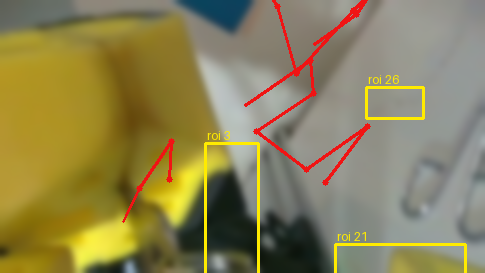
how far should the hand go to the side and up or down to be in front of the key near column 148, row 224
Left 1.6 cm and up 0.1 cm.
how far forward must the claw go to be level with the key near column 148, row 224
1.1 cm.
